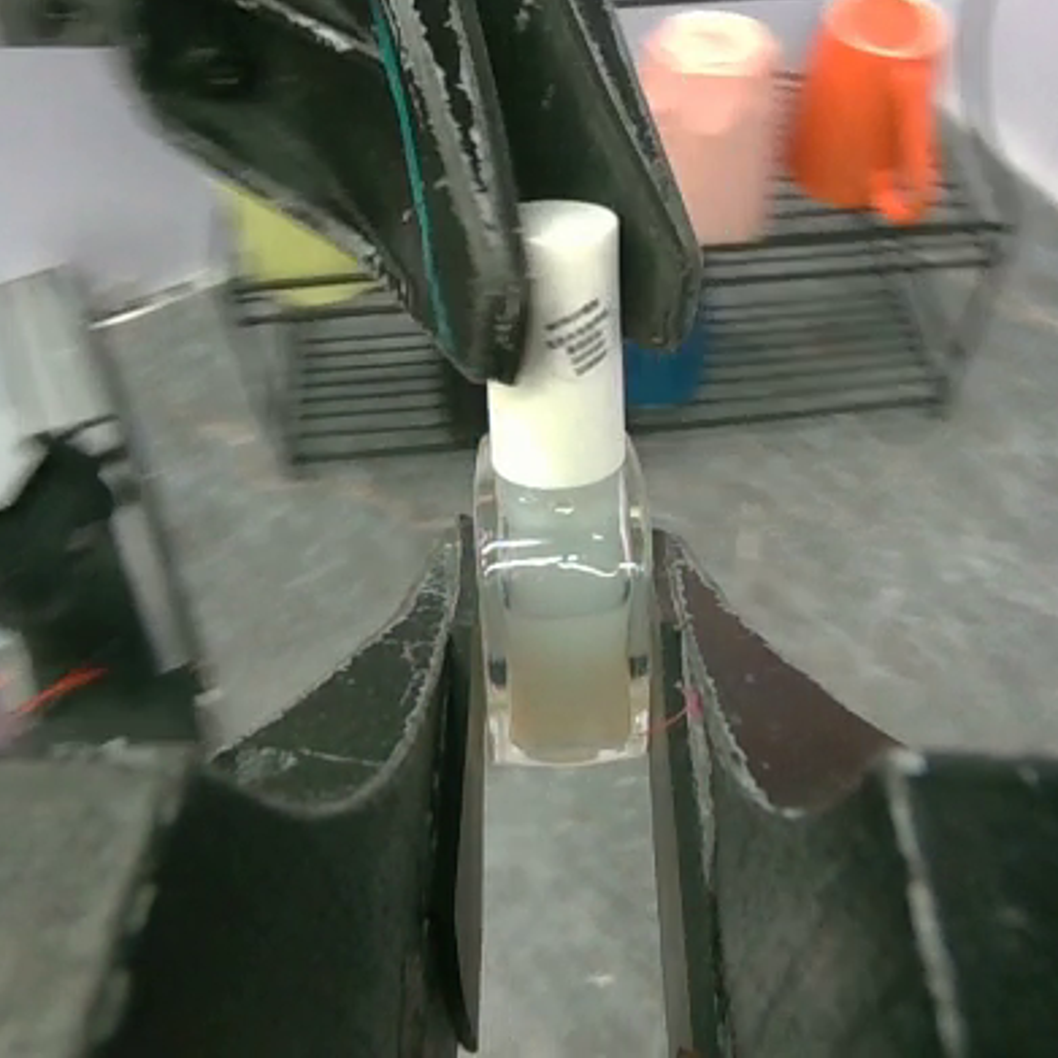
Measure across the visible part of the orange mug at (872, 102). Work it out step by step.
Actual size ≈ 7.3 cm
Edges: (800, 97), (935, 107)
Apparent size = √((935 - 800)² + (107 - 97)²) = 135 px
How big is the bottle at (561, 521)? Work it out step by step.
Actual size ≈ 6.5 cm
Edges: (543, 204), (576, 763)
Apparent size = √((576 - 543)² + (763 - 204)²) = 560 px
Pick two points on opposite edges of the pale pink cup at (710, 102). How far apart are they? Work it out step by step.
Actual size ≈ 11.9 cm
Edges: (710, 12), (710, 244)
Apparent size = 244 - 12 = 232 px
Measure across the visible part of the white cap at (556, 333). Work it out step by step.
Actual size ≈ 3.3 cm
Edges: (556, 201), (556, 488)
Apparent size = 488 - 201 = 287 px
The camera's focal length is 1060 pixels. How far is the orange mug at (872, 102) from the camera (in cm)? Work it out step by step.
Depth = focal length × actual size / apparent size = 1060 × 7.3 / 135 = 57.3 cm
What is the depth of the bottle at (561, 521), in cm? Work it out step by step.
Depth = focal length × actual size / apparent size = 1060 × 6.5 / 560 = 12.3 cm
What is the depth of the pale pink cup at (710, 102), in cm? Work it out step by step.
Depth = focal length × actual size / apparent size = 1060 × 11.9 / 232 = 54.4 cm
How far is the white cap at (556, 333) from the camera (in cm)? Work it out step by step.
Depth = focal length × actual size / apparent size = 1060 × 3.3 / 287 = 12.2 cm
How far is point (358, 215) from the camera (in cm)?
13.8
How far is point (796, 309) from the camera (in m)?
0.761
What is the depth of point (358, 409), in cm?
70.1
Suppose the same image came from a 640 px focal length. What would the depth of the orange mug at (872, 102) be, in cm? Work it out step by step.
Depth = focal length × actual size / apparent size = 640 × 7.3 / 135 = 34.6 cm
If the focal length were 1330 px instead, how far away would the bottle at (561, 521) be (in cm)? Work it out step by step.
Depth = focal length × actual size / apparent size = 1330 × 6.5 / 560 = 15.4 cm
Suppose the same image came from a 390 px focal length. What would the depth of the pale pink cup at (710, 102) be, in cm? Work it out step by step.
Depth = focal length × actual size / apparent size = 390 × 11.9 / 232 = 20.0 cm
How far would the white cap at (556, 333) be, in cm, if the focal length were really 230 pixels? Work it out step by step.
Depth = focal length × actual size / apparent size = 230 × 3.3 / 287 = 2.6 cm
